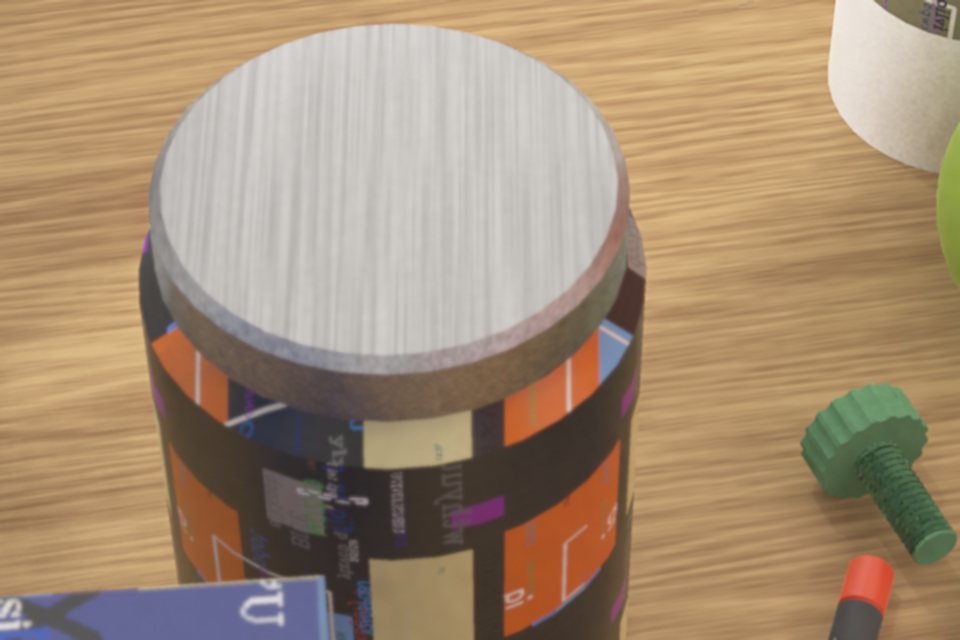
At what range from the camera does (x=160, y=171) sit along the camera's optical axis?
45.1 cm

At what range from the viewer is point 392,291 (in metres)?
0.43

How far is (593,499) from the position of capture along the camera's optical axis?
1.538 feet

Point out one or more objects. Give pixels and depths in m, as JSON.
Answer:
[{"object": "bolt", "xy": [879, 464], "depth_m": 0.572}]

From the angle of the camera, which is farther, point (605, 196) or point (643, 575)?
point (643, 575)

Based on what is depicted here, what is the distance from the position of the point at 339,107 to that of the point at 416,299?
4.2 cm

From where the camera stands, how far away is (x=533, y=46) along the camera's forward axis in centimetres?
67.3

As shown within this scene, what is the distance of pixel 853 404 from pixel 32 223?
18.6 centimetres

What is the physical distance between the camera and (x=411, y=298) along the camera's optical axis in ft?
1.42

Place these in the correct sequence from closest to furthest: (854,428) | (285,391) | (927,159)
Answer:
1. (285,391)
2. (854,428)
3. (927,159)

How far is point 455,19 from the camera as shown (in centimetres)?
67.9

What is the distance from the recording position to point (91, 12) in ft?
2.23

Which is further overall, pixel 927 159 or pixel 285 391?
pixel 927 159

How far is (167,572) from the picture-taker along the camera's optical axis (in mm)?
575

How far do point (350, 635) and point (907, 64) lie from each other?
0.720 ft

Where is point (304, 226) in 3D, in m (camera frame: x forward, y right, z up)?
(0.443, -0.027, 0.014)

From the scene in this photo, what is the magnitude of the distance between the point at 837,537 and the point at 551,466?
144 millimetres

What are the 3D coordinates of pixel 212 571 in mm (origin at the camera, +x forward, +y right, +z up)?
(480, -44, -41)
